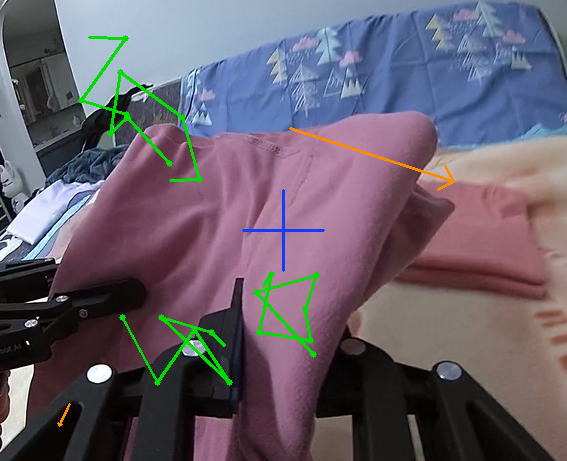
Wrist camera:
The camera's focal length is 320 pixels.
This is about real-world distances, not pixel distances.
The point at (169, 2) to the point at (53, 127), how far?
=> About 2.866 meters.
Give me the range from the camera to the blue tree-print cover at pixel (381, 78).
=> I'd estimate 0.882 meters.
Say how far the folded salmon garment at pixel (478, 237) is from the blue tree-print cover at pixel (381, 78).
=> About 0.774 meters, straight-line.
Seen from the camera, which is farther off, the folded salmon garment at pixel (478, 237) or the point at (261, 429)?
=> Farther: the folded salmon garment at pixel (478, 237)
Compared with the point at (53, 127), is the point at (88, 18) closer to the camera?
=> Yep
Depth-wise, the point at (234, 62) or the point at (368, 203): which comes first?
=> The point at (368, 203), it seems.
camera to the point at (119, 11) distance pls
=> Approximately 1.227 meters.
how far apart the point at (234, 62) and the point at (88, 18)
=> About 1.191 meters, straight-line.
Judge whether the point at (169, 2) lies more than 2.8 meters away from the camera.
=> Nope
